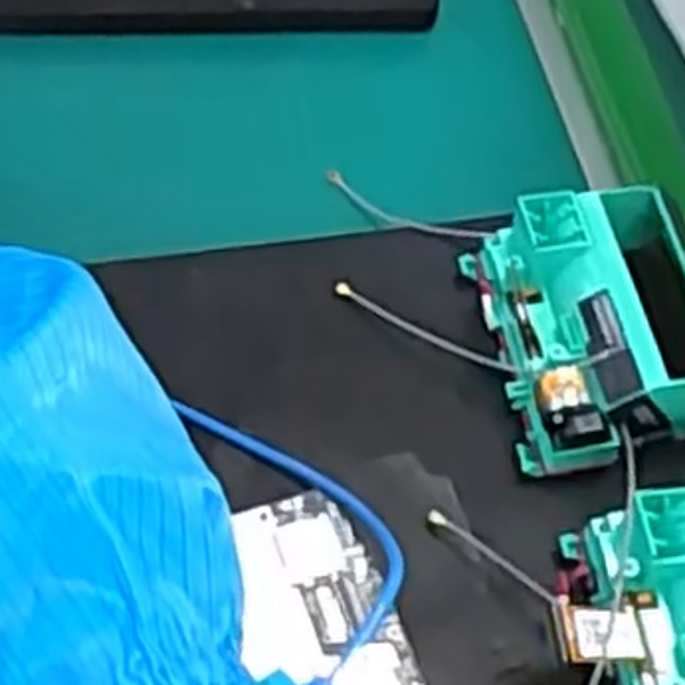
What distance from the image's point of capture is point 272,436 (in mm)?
360

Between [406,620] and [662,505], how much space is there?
0.228 ft

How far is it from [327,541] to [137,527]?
0.082 m

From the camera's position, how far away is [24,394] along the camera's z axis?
272mm

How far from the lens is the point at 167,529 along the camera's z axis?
281mm

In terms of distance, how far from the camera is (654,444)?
371mm

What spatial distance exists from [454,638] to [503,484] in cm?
4.6

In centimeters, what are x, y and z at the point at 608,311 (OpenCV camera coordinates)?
(6.9, -0.9, 35.3)

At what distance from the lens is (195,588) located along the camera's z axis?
28.0 cm

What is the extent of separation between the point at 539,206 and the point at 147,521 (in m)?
0.152

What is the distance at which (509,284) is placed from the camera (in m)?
0.373

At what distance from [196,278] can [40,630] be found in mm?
146

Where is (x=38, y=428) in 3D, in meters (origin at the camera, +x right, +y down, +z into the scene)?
(-0.064, 0.018, 0.268)

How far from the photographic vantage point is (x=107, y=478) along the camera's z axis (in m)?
0.269

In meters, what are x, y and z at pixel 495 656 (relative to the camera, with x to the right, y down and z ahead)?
(0.038, 0.079, 0.341)

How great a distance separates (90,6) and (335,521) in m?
0.204

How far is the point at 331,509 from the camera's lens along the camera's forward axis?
34.7cm

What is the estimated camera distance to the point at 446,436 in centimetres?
36.7
